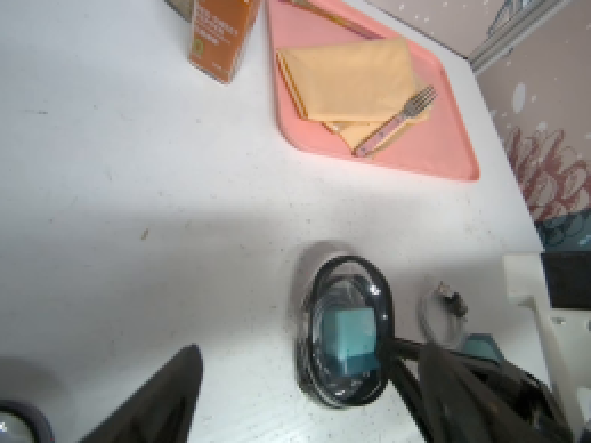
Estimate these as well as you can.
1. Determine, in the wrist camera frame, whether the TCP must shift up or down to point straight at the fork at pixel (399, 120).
up
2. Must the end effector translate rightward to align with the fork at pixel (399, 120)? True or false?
true
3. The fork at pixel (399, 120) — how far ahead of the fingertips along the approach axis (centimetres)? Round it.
32
